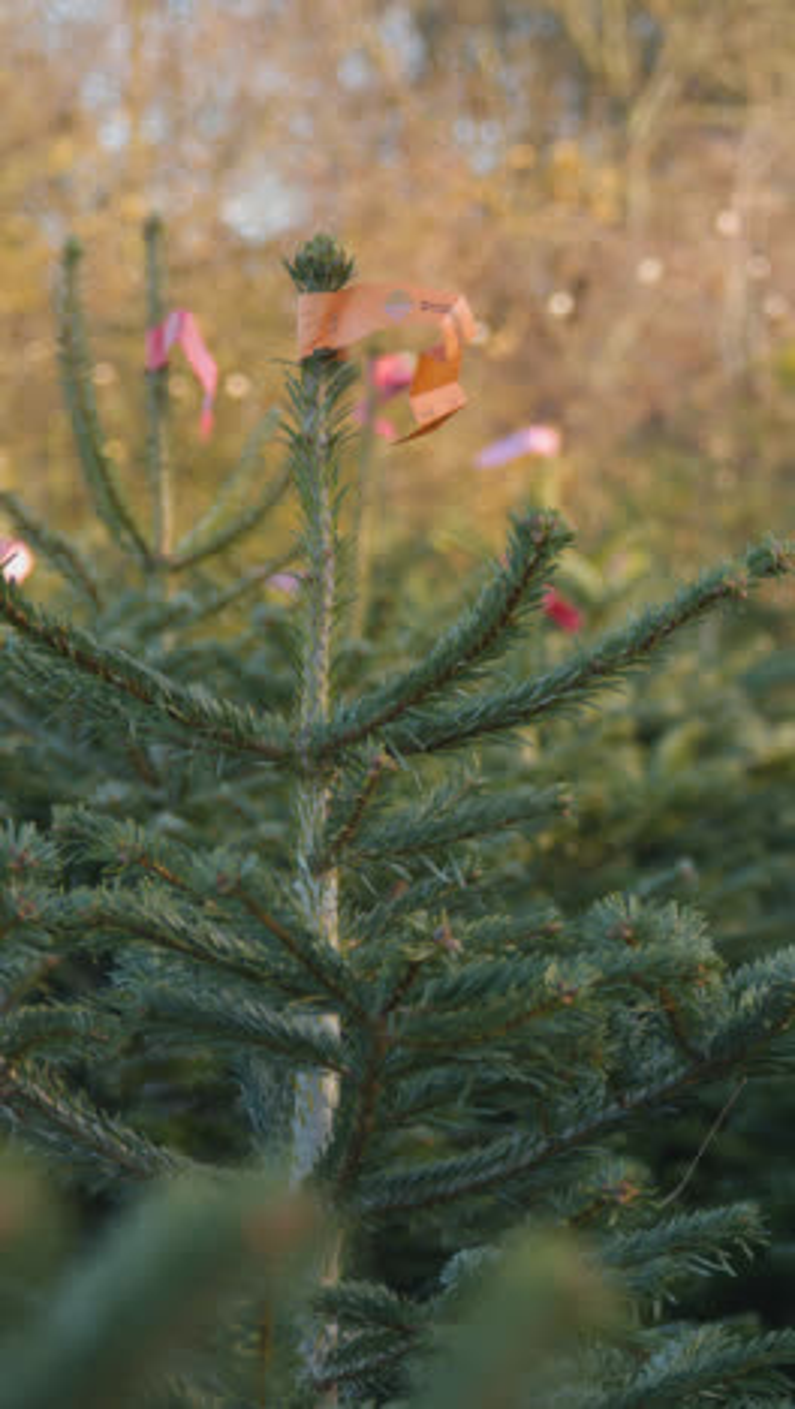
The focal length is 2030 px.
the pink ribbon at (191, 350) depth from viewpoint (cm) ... 137.2
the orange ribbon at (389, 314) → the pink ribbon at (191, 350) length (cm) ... 38.8
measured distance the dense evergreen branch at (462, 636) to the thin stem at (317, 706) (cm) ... 12.3
